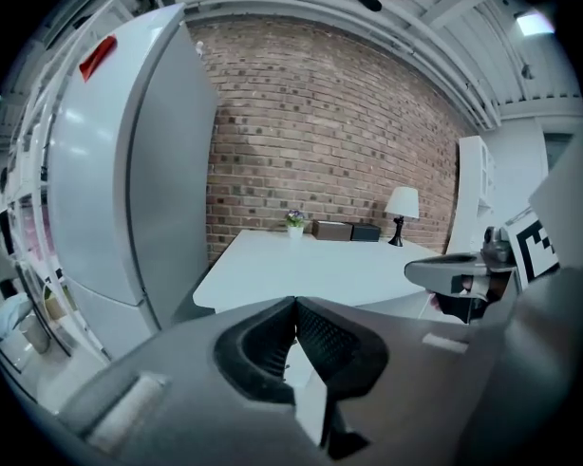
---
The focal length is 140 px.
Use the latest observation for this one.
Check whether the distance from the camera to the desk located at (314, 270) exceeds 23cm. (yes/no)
yes
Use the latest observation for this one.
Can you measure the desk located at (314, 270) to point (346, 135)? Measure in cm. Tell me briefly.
A straight line from the desk located at (314, 270) to point (346, 135) would be 84.0cm long.
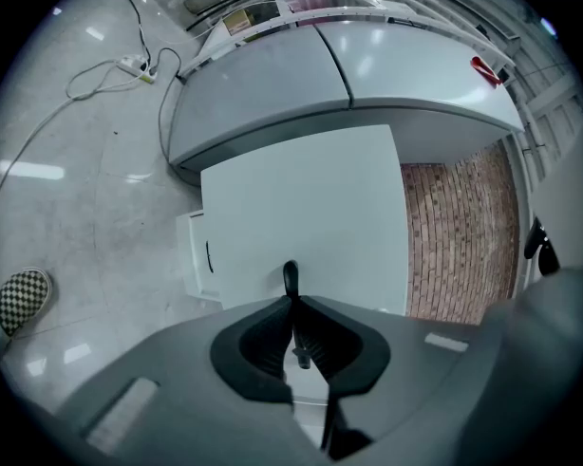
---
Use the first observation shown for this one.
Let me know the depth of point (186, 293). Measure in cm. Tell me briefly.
From where the picture was taken, point (186, 293) is about 51.1cm away.
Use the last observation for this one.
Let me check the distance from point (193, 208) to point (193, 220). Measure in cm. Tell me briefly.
The straight-line distance between point (193, 208) and point (193, 220) is 14.5cm.
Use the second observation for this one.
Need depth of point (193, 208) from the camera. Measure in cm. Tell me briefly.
Looking through the camera, point (193, 208) is about 55.2cm away.
